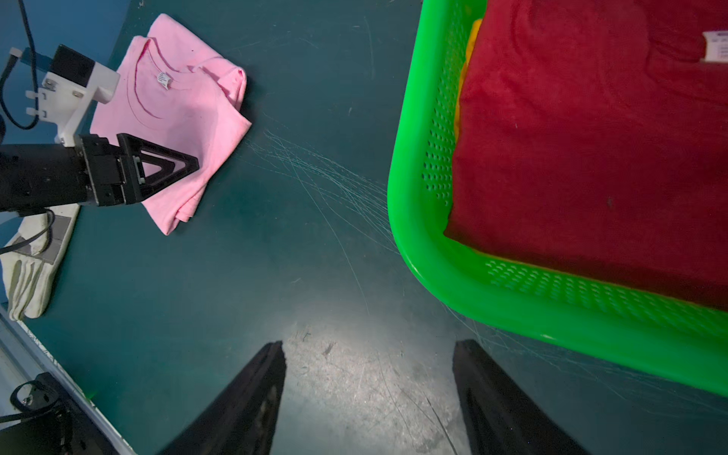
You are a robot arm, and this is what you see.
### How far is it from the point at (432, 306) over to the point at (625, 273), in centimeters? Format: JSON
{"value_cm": 13.2}

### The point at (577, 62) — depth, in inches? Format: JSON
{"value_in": 7.0}

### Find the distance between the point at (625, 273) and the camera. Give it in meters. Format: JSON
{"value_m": 0.163}

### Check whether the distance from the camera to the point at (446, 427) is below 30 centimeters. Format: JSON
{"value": true}

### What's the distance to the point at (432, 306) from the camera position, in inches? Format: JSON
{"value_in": 9.1}

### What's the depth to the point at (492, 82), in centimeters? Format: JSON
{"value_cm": 19.5}

